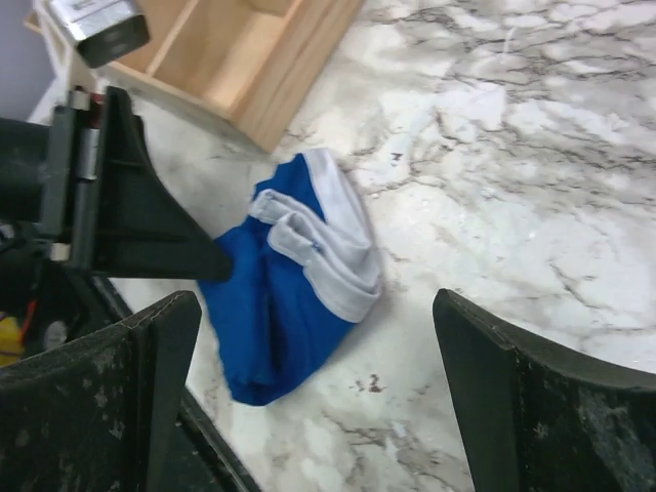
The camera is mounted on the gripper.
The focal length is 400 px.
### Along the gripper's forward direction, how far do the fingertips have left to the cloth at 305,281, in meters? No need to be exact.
Around 0.05 m

